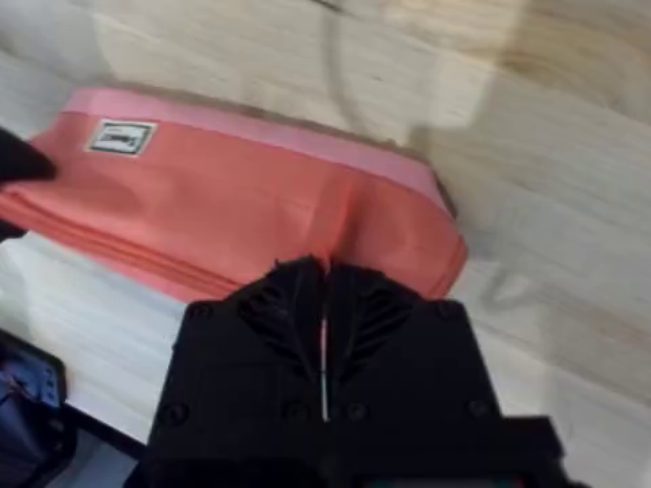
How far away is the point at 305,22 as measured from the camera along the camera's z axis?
0.749 ft

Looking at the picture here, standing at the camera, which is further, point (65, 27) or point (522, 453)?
point (65, 27)

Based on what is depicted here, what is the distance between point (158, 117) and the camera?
0.247 meters

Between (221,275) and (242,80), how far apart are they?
0.105m

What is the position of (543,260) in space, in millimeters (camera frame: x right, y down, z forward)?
(110, 9, 253)

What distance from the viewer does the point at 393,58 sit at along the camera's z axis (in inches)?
8.82

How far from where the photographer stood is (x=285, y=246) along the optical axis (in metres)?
0.217

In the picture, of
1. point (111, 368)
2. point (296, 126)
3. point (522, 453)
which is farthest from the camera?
point (111, 368)

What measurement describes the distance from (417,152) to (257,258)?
0.311 feet

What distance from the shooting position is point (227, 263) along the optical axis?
8.58 inches

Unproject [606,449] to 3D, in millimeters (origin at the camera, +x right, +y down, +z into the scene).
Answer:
(170, 125, 303)

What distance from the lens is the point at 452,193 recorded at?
25.0 centimetres

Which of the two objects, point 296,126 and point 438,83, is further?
point 296,126

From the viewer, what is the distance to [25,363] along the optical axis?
47.2 cm

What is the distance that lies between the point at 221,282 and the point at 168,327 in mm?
189

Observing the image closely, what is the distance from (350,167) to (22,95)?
0.741 feet

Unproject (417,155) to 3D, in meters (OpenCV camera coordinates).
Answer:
(0.045, -0.044, 0.245)

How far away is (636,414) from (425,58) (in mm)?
231

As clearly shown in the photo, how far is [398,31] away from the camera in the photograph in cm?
21.7

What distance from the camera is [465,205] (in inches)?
9.85

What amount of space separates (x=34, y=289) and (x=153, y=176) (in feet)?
0.869

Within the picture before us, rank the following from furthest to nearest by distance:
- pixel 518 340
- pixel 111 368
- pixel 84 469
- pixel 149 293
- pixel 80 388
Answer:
pixel 84 469, pixel 80 388, pixel 111 368, pixel 149 293, pixel 518 340

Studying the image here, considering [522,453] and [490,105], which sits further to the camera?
[490,105]
